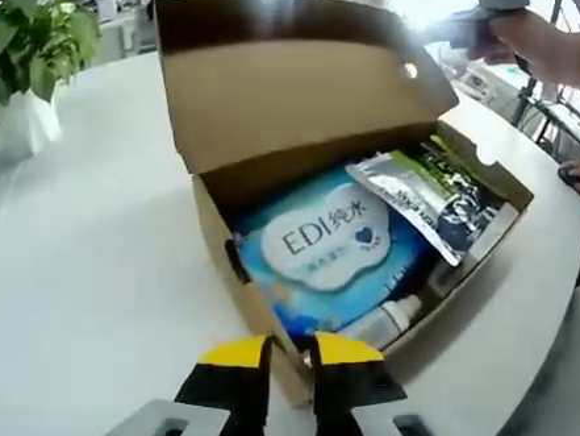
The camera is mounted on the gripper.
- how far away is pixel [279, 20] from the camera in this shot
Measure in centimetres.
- Pixel [279, 20] lies at roughly 21.5 centimetres from the camera.
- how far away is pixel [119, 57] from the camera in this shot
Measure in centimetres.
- Pixel [119, 57] lies at roughly 211.9 centimetres from the camera.
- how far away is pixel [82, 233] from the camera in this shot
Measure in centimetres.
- Pixel [82, 233] lies at roughly 24.2 centimetres from the camera.
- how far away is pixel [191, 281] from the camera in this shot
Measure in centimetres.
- Pixel [191, 281] lies at roughly 22.4 centimetres from the camera.
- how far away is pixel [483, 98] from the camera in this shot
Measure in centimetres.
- Pixel [483, 98] lies at roughly 201.6 centimetres from the camera.
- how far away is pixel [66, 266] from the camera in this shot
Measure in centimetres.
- Pixel [66, 266] lies at roughly 21.2 centimetres from the camera.
